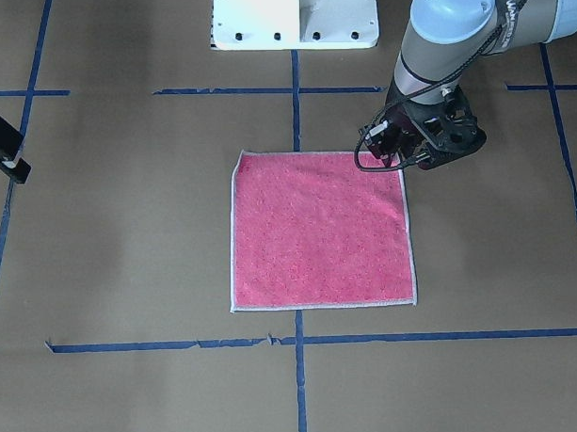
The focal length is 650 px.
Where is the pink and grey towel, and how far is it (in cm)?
(309, 230), 89.4 cm
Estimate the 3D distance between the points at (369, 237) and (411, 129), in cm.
16.7
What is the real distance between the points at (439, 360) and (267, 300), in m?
0.235
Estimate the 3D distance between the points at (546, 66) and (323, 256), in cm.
49.1
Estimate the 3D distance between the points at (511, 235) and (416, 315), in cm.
18.7
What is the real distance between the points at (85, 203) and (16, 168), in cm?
27.3
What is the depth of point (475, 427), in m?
0.800
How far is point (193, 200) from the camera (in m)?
0.916
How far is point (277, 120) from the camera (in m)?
0.971
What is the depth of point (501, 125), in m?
0.987
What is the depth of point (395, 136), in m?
0.851
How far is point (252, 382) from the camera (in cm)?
81.1
